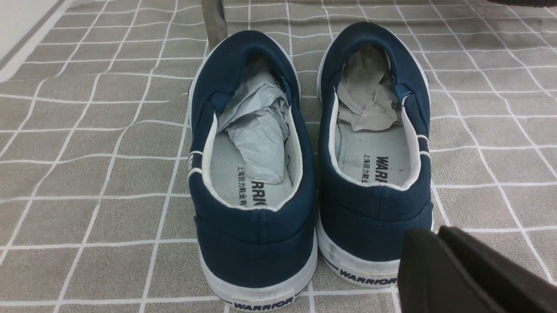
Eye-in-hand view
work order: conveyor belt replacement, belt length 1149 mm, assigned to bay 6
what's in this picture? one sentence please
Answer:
a pair of navy shoes with white trim and crumpled stuffing inside, sitting on a tiled floor.
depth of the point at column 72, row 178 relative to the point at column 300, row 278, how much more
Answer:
approximately 0.09 m
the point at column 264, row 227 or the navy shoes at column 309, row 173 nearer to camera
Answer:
the point at column 264, row 227
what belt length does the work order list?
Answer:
the belt length is 1149 mm.
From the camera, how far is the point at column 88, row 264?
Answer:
approximately 0.25 m
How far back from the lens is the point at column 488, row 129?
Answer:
approximately 0.33 m
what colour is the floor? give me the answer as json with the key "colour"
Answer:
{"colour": "grey"}
